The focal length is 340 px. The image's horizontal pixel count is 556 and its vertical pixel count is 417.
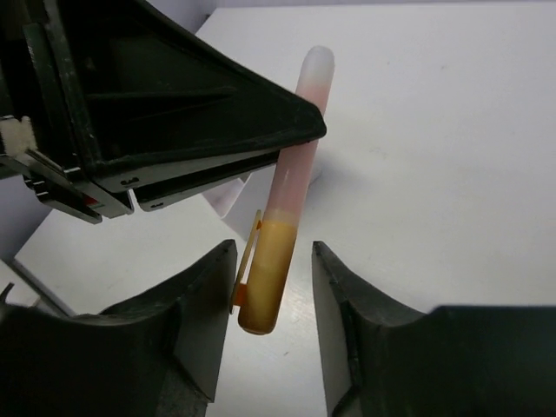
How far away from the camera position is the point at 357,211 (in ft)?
1.38

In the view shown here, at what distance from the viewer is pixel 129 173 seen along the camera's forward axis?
0.10m

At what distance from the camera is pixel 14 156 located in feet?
0.27

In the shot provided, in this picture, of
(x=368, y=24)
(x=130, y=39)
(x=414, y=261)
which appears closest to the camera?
(x=130, y=39)

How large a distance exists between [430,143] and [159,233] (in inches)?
15.98

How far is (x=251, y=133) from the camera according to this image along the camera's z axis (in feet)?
0.40

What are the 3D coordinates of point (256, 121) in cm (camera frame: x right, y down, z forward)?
(-1.0, -3.1, 12.3)

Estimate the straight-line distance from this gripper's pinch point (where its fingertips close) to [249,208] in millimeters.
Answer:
265

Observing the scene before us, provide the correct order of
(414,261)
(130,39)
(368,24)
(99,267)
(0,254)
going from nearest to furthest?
1. (130,39)
2. (414,261)
3. (99,267)
4. (368,24)
5. (0,254)

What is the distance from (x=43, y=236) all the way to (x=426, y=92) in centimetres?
69.3

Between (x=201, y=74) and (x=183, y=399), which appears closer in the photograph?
(x=183, y=399)

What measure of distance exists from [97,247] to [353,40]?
55.5cm

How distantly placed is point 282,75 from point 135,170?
556mm

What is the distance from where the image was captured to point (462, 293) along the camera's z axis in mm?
335

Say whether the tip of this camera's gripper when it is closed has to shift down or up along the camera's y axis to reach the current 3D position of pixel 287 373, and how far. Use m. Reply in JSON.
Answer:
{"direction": "down", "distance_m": 0.157}

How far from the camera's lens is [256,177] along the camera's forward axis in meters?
0.39

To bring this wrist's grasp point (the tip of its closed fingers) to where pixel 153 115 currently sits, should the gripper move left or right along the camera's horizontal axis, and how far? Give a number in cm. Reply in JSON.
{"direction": "left", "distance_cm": 3.8}

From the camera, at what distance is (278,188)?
0.423ft

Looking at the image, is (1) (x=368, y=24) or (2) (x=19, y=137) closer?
(2) (x=19, y=137)

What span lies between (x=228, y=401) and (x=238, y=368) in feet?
0.11

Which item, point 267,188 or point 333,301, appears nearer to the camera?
point 333,301

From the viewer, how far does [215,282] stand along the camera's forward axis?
105 millimetres

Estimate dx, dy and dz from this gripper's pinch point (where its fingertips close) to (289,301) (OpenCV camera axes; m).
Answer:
(0.011, 0.091, 0.245)

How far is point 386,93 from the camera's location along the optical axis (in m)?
0.50

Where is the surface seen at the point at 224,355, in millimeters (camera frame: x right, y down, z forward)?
(-70, 172, 389)

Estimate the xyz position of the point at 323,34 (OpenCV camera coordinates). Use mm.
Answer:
(70, -317, 626)

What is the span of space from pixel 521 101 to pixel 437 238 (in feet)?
0.70
